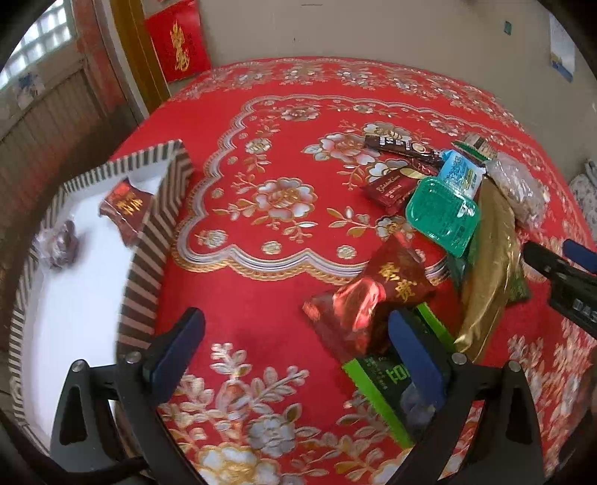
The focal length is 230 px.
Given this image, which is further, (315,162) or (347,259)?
(315,162)

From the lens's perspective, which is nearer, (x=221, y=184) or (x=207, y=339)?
(x=207, y=339)

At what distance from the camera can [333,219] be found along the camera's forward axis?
0.164m

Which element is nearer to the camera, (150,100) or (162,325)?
(162,325)

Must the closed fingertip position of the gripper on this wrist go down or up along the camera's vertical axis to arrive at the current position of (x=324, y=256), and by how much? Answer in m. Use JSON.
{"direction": "up", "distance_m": 0.028}

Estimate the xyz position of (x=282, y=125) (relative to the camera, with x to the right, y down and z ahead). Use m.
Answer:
(-0.016, -0.139, 0.238)

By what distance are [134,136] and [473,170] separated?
0.468m

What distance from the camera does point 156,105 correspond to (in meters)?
0.509

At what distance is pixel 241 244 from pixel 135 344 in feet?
0.326

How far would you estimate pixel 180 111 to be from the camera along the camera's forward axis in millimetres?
305

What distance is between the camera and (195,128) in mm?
258

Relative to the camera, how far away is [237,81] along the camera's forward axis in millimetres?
354

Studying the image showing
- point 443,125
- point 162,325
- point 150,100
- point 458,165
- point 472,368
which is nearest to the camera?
point 472,368

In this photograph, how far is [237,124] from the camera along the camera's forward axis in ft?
0.819

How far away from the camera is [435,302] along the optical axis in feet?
0.418

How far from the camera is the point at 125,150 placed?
26.4 centimetres

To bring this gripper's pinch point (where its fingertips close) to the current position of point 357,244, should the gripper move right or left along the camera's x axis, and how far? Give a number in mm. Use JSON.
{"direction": "right", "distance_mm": 42}

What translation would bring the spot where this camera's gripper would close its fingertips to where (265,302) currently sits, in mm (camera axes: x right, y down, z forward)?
(-18, -1, 6)

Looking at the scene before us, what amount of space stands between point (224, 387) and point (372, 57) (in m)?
0.690

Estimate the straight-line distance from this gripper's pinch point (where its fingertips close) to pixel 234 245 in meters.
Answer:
0.062

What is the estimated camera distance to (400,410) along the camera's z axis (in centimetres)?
8.7

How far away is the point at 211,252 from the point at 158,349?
9.2cm

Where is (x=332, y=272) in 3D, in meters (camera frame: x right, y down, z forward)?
(0.023, 0.016, 0.144)

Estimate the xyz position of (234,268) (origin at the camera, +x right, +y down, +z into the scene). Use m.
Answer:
(-0.041, 0.015, 0.149)

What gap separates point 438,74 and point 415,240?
605mm

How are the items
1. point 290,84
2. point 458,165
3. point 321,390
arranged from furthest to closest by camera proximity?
1. point 290,84
2. point 458,165
3. point 321,390

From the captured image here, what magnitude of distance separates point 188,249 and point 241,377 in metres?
0.099
